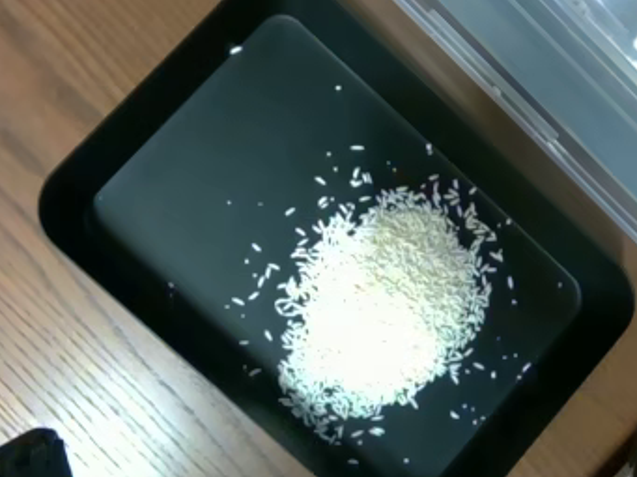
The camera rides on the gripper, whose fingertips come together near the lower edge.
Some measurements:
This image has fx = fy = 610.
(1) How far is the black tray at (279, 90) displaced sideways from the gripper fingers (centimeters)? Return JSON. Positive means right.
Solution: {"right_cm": -3.9}
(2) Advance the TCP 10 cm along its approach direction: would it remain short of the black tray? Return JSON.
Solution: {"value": true}
